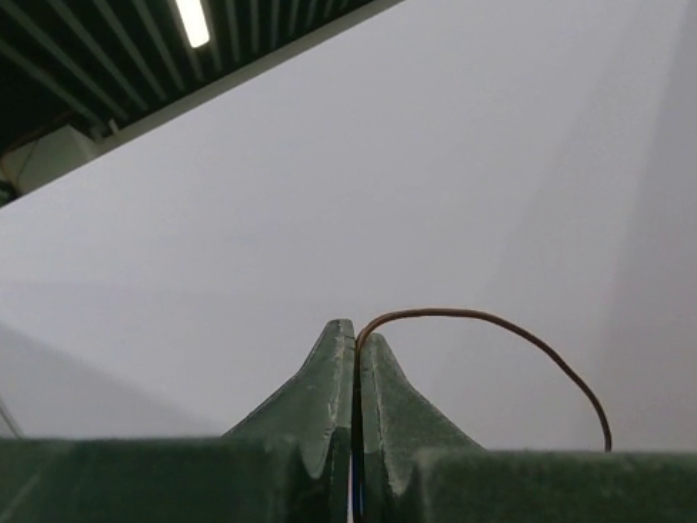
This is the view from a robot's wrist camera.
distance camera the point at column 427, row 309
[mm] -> That's 781 millimeters.
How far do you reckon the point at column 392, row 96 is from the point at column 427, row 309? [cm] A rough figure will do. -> My estimate is 27 centimeters.
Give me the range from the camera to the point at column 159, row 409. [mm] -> 743 millimeters or so.
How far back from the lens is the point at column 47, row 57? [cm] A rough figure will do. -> I'd estimate 308 centimeters.
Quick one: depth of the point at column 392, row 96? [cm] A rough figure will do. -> It's 77 centimeters away.
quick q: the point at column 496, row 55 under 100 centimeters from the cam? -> Yes
